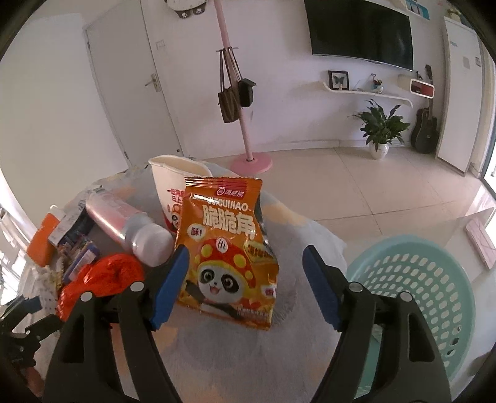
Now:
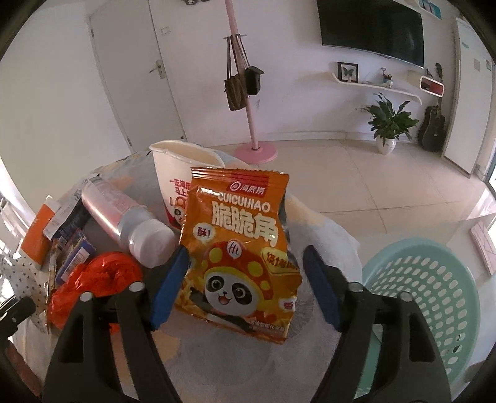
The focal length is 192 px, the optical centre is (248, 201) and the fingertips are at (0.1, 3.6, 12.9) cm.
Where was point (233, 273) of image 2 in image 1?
[222, 265]
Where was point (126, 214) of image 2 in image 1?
[129, 219]
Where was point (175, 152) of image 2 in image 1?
[171, 166]
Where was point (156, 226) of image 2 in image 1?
[156, 229]
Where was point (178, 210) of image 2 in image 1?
[174, 216]
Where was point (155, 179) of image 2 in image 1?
[154, 189]
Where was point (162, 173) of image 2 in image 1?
[160, 183]
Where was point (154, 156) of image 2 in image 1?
[153, 169]
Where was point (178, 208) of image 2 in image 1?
[174, 214]
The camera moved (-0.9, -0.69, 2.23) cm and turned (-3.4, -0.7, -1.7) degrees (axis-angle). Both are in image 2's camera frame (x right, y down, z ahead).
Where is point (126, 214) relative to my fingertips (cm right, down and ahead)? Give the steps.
Same point in image 1: (129, 219)
Lens distortion: large, but it mostly cancels out here
Corrected for the turn = (129, 219) rotated by (3.4, 0.7, 1.7) degrees = (132, 204)
Parallax in y = 204 - 214 = -10 px
Pixels from centre = 204 - 201 = 3 px
Depth = (focal length × move down - pixels from centre × move ahead) / parallax = (192 × (-0.69) - 3 × 2.23) / (-10) = (-132.48 - 6.69) / (-10) = -139.17 / (-10) = 13.9 cm
Right of the camera ≈ -10.4 cm
Down from the camera ≈ 1.1 cm
Offset = (right, down, depth) - fingertips = (-10.4, 1.1, 13.9) - (0.1, 3.6, 12.9) = (-10.5, -2.5, 1.0) cm
Between the fingers? no
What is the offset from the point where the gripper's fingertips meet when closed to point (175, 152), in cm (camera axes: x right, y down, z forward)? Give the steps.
Same point in image 1: (171, 166)
Lens distortion: small
Corrected for the turn = (171, 166) rotated by (3.4, 0.7, 1.7) degrees = (174, 152)
Parallax in x = 174 - 175 = -1 px, too small to triangulate
Depth by eye ≈ 14.3 cm
Right of the camera ≈ -5.9 cm
Down from the camera ≈ -3.9 cm
Offset = (right, down, depth) - fingertips = (-5.9, -3.9, 14.3) - (0.1, 3.6, 12.9) = (-6.0, -7.5, 1.4) cm
Between the fingers? no
